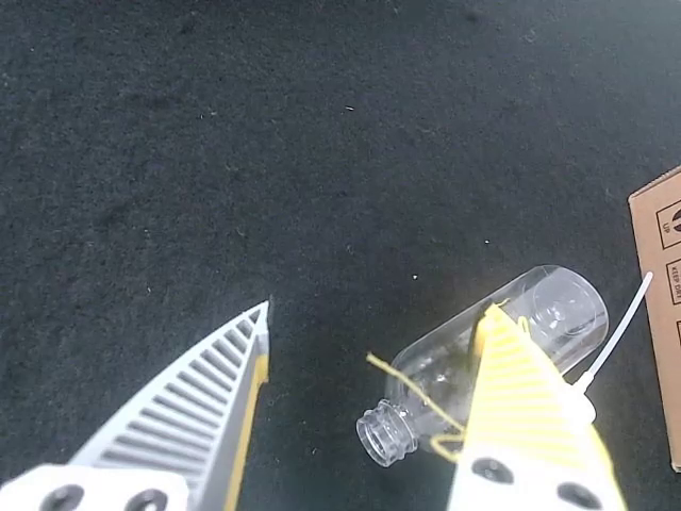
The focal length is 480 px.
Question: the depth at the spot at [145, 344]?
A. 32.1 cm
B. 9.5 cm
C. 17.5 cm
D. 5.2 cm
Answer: C

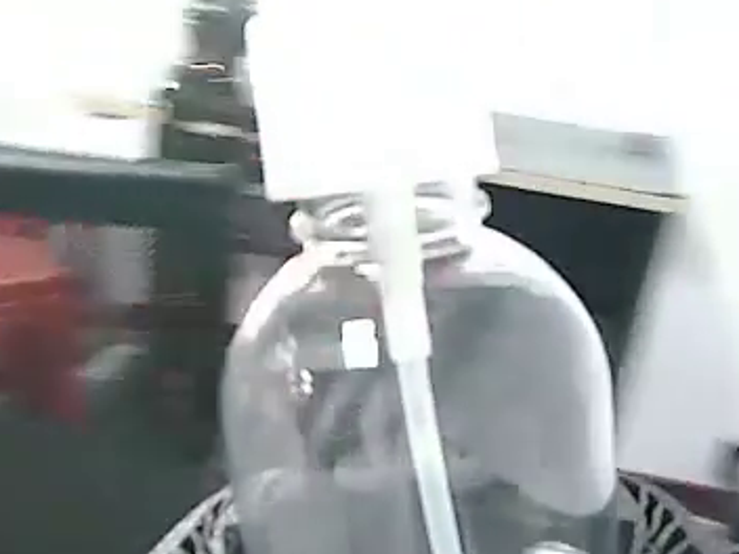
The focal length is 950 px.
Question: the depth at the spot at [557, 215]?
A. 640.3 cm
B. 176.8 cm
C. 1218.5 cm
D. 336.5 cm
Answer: B

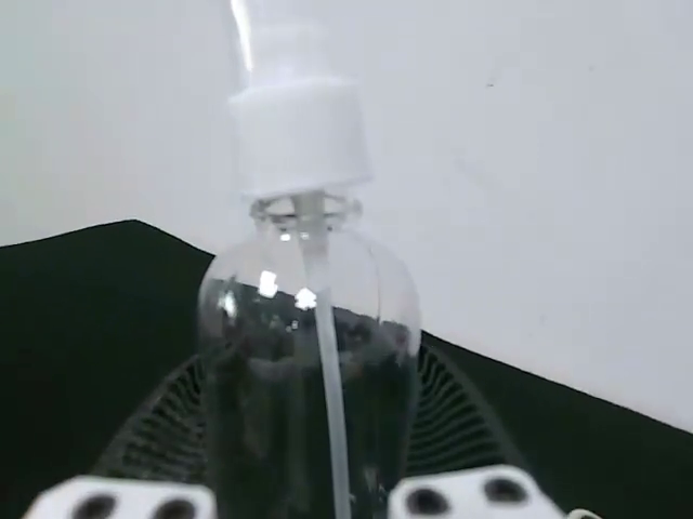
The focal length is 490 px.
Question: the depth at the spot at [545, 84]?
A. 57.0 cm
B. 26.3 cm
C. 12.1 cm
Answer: B

